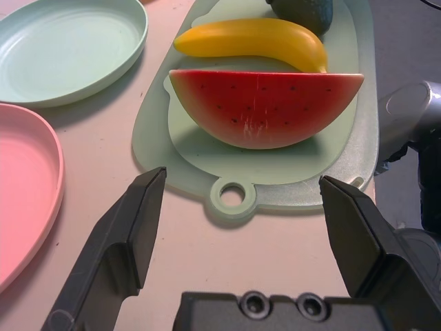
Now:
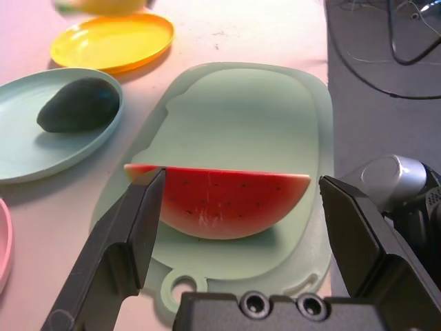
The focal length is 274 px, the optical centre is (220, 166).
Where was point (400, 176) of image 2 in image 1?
[430, 102]
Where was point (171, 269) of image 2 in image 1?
[217, 177]
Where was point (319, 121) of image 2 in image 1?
[356, 35]
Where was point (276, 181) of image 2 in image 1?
[327, 81]
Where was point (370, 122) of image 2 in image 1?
[389, 59]
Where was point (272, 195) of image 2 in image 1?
[321, 98]
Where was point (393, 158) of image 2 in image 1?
[424, 85]
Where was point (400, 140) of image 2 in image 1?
[421, 77]
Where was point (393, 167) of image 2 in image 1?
[423, 93]
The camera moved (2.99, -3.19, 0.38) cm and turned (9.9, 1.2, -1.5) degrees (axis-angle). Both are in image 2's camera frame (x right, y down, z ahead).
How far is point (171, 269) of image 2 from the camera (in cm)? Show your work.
Same point in image 1: (217, 177)
Lens distortion: small
With the camera's turn undone = (217, 177) rotated by (-9.9, -1.2, 1.5) degrees = (210, 225)
Shift in y = 225 - 269 = -44 px
Pixels from centre = 225 - 166 = 59 px
Depth = (focal length * move down - pixels from centre * move ahead) / shift = (274 * (-3.19) - 59 * 0.38) / (-44) = (-874.06 - 22.42) / (-44) = -896.48 / (-44) = 20.4 cm
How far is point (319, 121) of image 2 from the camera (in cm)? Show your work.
Same point in image 1: (356, 35)
Lens distortion: small
With the camera's turn undone = (356, 35) rotated by (-9.9, -1.2, 1.5) degrees = (343, 93)
Shift in y = 93 - 121 = -28 px
Pixels from centre = 93 - 166 = -73 px
Depth = (focal length * move down - pixels from centre * move ahead) / shift = (274 * (-3.19) - (-73) * 0.38) / (-28) = (-874.06 - (-27.74)) / (-28) = -846.32 / (-28) = 30.2 cm
